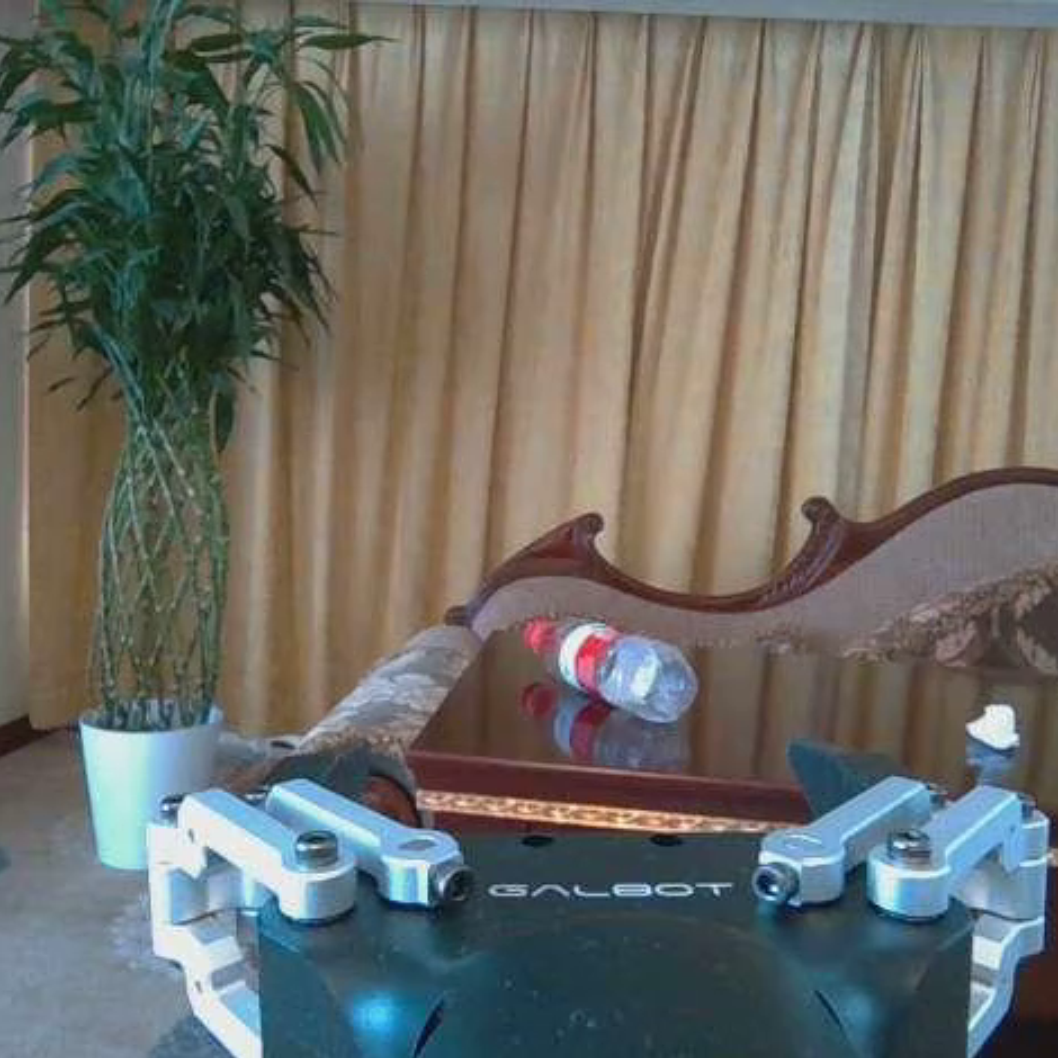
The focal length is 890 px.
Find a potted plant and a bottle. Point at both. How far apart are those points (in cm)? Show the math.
Potted plant: at (160, 230), depth ≈ 192.0 cm
Bottle: at (635, 674), depth ≈ 71.9 cm
Gap across the image ≈ 120.2 cm
Depth gap = 192.0 − 71.9 = 120.1 cm
Distance = √(gap across the image² + depth gap²) = √(120.2² + 120.1²) = 169.9 cm
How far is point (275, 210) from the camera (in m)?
2.111
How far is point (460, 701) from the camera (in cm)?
74.3
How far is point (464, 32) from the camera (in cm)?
262.2
